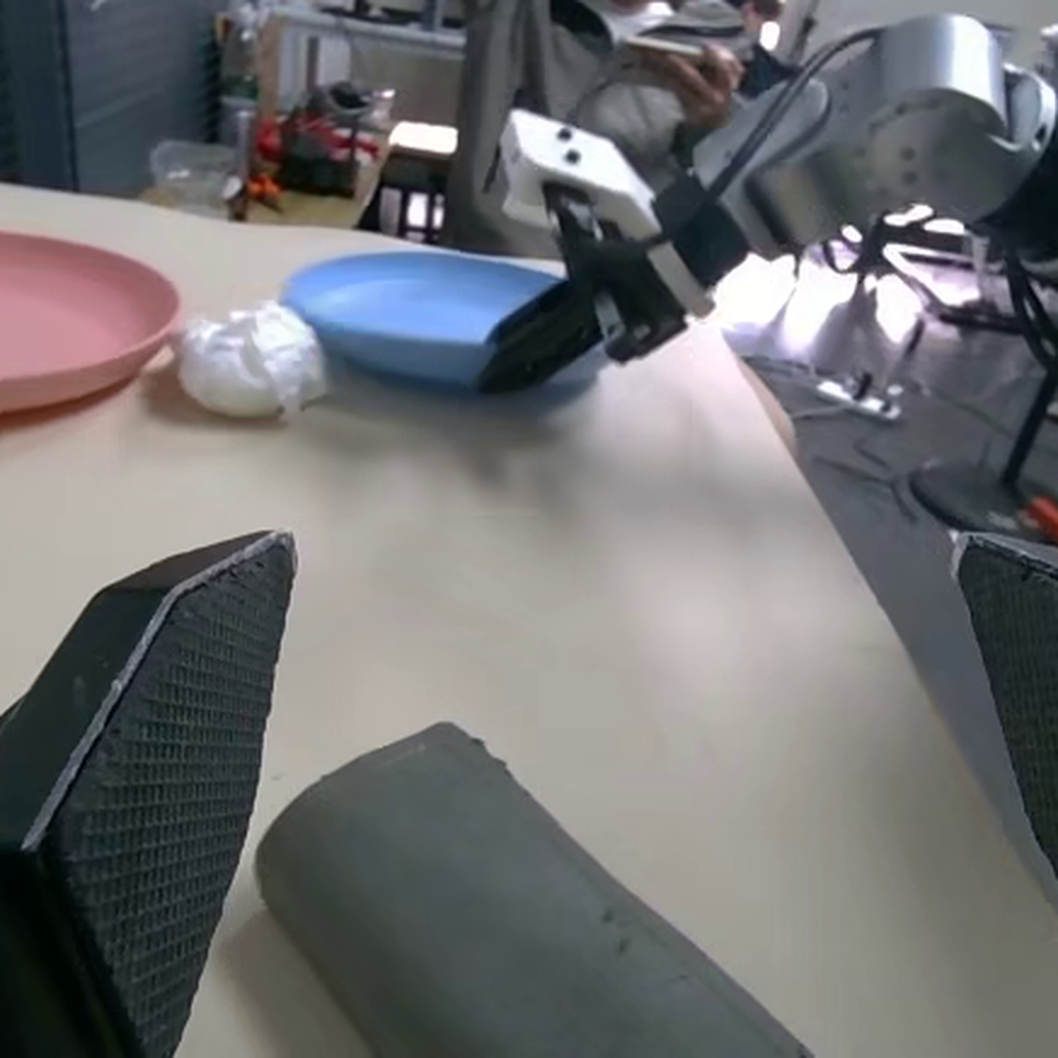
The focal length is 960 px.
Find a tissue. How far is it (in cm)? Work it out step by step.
Location: (250, 361)
Opposite edges: (183, 382), (321, 348)
Size in pixels = sqrt((321 - 183)^2 + (382 - 348)^2) = 142 px
True size: about 6.2 cm
Distance from the camera = focal length * true size / size in pixels = 960 * 6.2 / 142 = 41.9 cm
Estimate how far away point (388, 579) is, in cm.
33.8
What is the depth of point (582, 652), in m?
0.321
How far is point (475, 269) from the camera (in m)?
0.617
